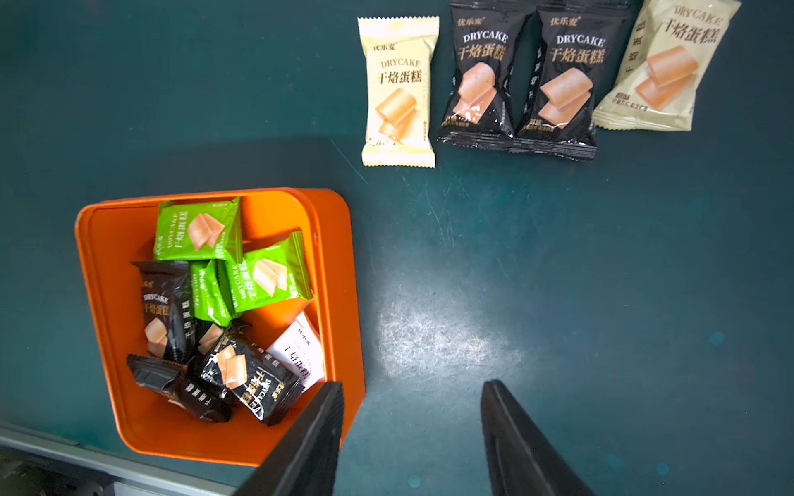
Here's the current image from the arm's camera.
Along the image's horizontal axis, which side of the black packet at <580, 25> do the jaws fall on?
Left

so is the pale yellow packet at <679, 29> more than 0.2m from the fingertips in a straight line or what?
Yes

